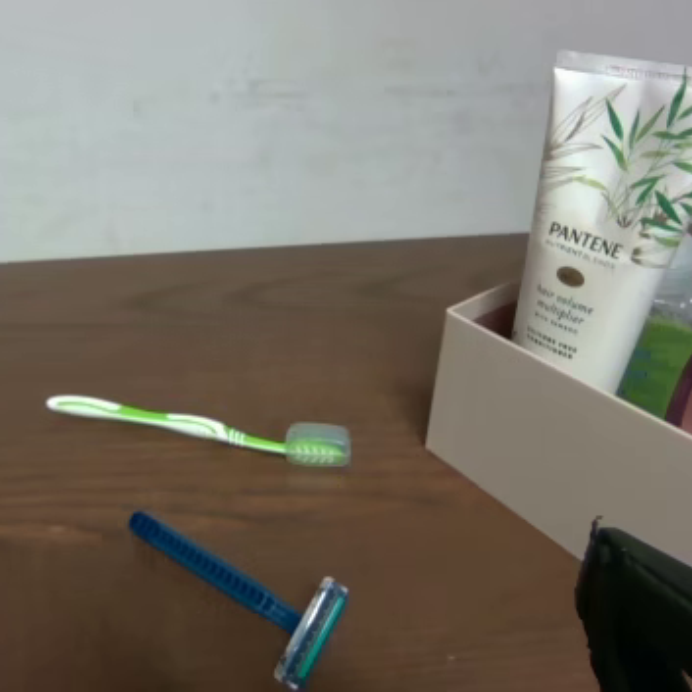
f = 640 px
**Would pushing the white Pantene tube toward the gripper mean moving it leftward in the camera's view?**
yes

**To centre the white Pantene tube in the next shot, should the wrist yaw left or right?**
right

